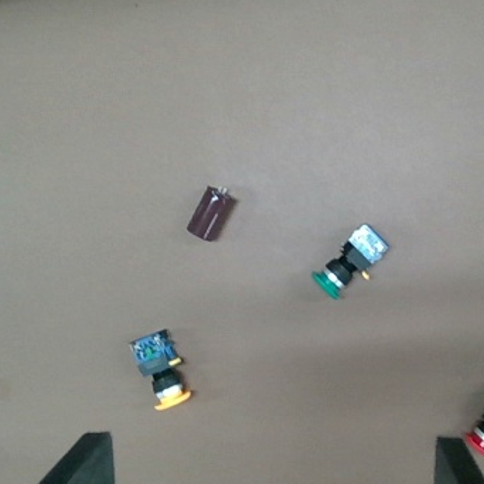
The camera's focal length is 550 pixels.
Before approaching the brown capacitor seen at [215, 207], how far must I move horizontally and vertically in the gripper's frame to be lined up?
Left: 0.086 meters, up: 0.056 meters
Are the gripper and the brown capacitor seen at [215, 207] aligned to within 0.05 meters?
No
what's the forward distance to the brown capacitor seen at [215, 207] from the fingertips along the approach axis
Approx. 0.401 meters
